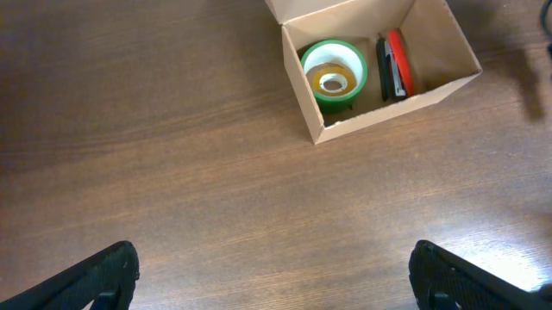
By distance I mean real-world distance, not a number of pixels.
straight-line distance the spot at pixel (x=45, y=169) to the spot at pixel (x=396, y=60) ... 56 centimeters
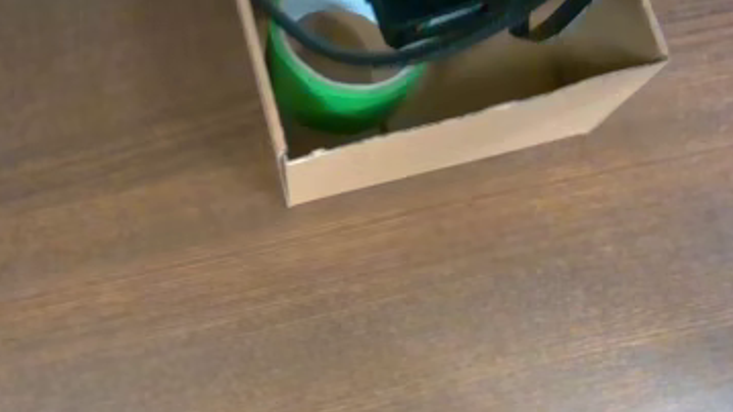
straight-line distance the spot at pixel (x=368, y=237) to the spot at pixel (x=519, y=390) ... 13 centimeters
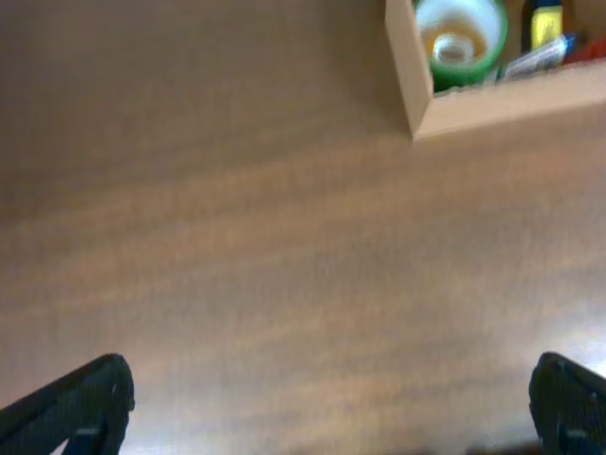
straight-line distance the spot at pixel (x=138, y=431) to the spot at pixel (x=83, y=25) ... 44 centimeters
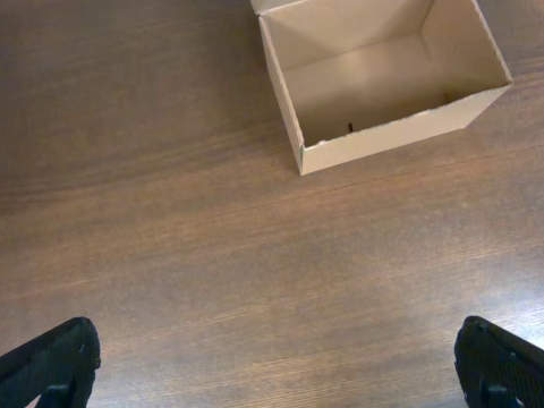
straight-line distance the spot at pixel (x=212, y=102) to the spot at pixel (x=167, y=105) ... 6 centimeters
